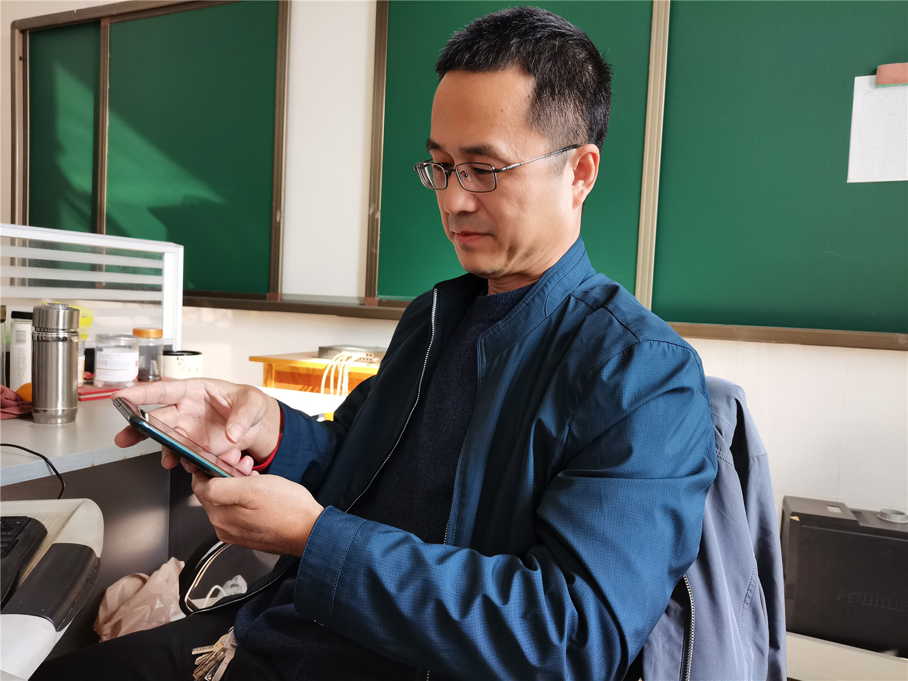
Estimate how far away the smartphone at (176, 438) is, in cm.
62.4
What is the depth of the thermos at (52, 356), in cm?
120.4
